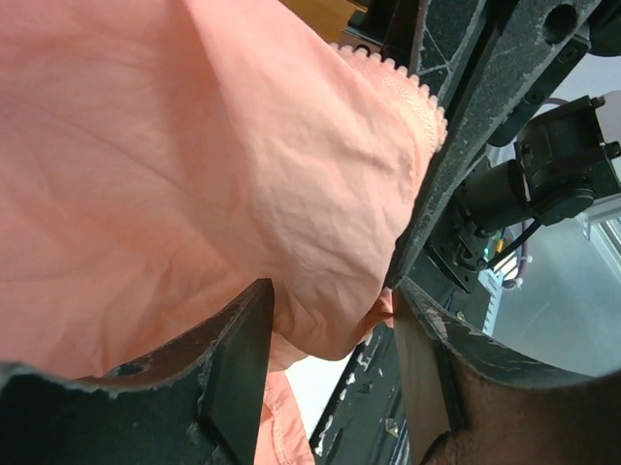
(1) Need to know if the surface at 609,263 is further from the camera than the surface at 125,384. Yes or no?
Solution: yes
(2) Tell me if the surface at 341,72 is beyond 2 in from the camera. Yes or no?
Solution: yes
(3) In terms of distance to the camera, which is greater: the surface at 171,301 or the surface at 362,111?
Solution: the surface at 171,301
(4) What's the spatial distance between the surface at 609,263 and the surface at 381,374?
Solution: about 24.5 in
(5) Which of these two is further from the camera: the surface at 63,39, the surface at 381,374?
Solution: the surface at 381,374
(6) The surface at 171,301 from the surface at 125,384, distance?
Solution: about 5.4 in
